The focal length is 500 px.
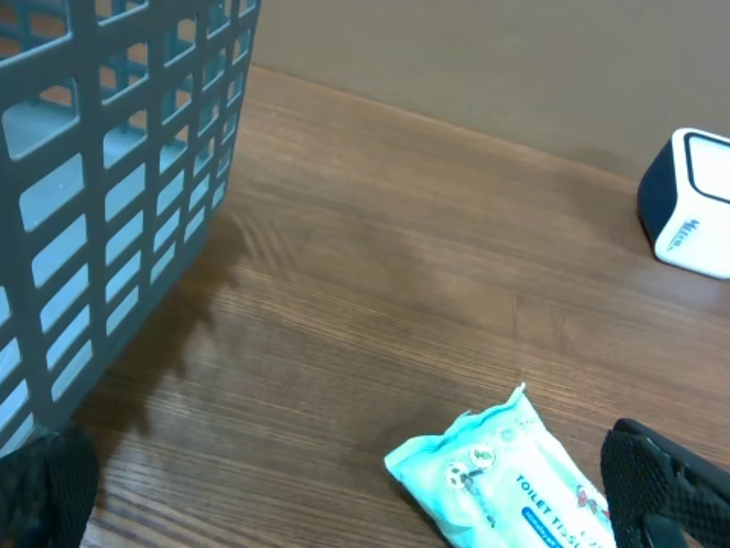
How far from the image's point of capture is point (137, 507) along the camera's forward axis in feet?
0.688

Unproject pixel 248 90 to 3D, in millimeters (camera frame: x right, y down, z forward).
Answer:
(-127, -199, 533)

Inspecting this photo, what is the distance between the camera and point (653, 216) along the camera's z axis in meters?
0.476

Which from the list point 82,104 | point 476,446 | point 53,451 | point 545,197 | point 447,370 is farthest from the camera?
point 545,197

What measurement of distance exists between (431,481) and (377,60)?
480 mm

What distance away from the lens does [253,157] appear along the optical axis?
0.437 meters

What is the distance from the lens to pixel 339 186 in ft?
1.425

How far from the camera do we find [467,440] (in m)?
0.235

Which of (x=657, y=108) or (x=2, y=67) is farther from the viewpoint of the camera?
(x=657, y=108)

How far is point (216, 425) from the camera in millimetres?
246

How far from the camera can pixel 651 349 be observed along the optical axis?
14.43 inches

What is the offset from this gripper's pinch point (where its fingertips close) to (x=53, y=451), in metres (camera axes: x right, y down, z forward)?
(-0.047, -0.005, -0.017)

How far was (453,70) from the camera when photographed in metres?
0.556

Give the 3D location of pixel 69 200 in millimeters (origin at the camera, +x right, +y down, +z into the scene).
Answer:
(-90, -22, 147)

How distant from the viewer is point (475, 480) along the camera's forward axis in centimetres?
22.1

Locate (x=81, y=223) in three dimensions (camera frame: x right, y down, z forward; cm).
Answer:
(-10.0, -1.8, 17.1)

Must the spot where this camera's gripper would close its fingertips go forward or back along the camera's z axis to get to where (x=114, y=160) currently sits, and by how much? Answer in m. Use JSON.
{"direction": "forward", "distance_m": 0.084}

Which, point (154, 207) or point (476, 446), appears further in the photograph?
point (476, 446)

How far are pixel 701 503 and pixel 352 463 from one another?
7.73 inches

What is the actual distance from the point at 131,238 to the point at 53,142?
0.093 metres

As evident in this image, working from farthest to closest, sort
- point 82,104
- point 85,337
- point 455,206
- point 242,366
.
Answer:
point 455,206 > point 242,366 > point 85,337 > point 82,104

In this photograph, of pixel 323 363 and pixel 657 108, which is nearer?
pixel 323 363

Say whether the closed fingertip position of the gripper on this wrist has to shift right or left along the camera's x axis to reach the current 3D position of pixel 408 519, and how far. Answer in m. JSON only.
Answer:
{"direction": "right", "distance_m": 0.024}

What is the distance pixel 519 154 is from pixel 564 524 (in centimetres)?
44.2

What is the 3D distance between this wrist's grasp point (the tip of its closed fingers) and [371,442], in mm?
173

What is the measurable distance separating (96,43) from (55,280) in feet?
0.243

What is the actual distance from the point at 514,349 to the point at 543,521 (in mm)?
137
